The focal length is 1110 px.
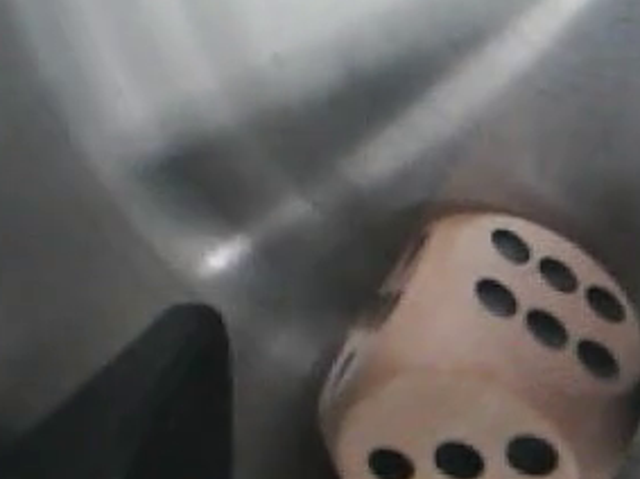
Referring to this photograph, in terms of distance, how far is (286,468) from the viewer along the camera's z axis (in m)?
0.14

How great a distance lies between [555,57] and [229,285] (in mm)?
52

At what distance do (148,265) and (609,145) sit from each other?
59 mm

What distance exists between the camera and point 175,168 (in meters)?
0.14

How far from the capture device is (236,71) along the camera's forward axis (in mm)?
138

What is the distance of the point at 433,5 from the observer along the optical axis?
12.8cm

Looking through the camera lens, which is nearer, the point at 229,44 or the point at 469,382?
the point at 469,382

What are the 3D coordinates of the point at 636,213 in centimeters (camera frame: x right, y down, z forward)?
(3.8, -0.3, 13.3)

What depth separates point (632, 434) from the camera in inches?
4.74

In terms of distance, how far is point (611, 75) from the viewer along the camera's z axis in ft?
0.41

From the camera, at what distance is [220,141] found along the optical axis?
14.2 centimetres

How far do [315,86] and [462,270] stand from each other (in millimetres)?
30

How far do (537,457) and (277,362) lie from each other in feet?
0.13

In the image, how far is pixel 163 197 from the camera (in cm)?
14.5

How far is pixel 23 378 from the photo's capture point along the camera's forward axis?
0.412ft

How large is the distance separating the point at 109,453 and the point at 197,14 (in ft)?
0.21

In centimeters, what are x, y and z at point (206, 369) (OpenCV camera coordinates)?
(-1.1, 1.2, 11.0)

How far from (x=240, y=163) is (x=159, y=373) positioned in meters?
0.05

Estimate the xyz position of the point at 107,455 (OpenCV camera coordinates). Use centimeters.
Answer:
(-1.6, 1.6, 8.8)

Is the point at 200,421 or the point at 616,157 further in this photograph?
the point at 616,157

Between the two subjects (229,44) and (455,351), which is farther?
(229,44)
